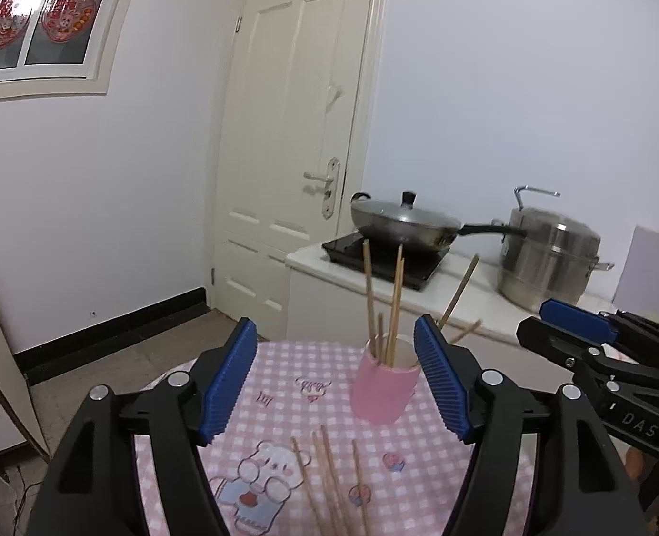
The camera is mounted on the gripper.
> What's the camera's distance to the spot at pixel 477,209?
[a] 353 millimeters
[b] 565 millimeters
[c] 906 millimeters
[c] 906 millimeters
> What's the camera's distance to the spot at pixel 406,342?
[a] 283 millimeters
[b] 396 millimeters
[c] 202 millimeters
[b] 396 millimeters
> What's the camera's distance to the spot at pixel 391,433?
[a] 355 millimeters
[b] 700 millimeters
[a] 355 millimeters
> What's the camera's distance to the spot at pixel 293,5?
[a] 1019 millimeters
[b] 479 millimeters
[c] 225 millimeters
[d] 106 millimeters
[a] 1019 millimeters
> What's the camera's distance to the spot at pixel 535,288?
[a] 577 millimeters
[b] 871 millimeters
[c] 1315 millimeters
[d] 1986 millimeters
[a] 577 millimeters
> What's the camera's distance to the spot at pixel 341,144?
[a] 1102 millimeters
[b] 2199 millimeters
[a] 1102 millimeters
